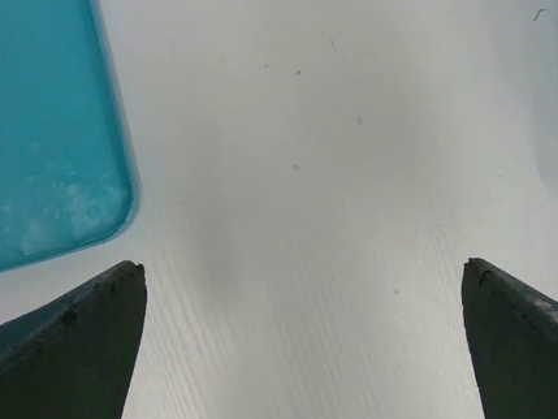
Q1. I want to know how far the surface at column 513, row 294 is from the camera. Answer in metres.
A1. 0.110 metres

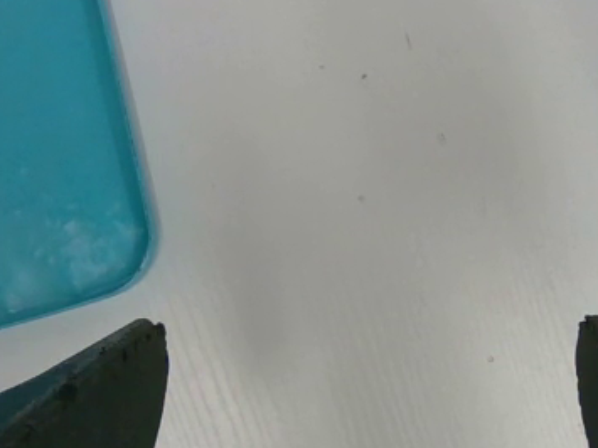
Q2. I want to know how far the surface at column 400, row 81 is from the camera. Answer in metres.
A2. 0.310 metres

